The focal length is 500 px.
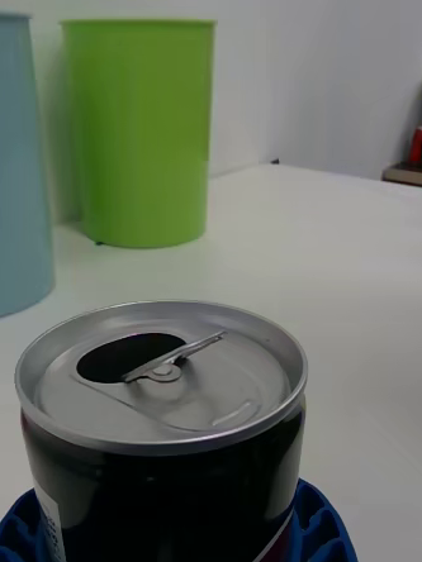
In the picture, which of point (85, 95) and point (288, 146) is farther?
point (288, 146)

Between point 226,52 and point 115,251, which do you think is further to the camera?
point 226,52

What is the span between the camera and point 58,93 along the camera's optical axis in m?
0.58

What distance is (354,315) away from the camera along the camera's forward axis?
429 millimetres

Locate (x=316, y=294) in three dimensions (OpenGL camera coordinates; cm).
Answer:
(9.6, -1.3, -46.8)

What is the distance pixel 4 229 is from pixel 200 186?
0.25m

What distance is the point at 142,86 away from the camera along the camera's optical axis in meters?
0.50

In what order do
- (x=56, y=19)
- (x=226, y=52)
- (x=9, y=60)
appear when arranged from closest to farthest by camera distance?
(x=9, y=60)
(x=56, y=19)
(x=226, y=52)

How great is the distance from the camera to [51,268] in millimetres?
457

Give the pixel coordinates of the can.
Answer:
[165, 475]

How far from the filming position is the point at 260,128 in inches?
36.61

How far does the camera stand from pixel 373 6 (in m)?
1.12

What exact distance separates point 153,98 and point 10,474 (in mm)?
381

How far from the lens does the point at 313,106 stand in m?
1.06

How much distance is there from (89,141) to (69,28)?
105mm

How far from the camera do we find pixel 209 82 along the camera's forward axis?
546 mm

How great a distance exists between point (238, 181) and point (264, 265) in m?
0.35

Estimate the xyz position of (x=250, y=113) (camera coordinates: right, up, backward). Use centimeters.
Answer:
(6.6, 28.8, -89.3)
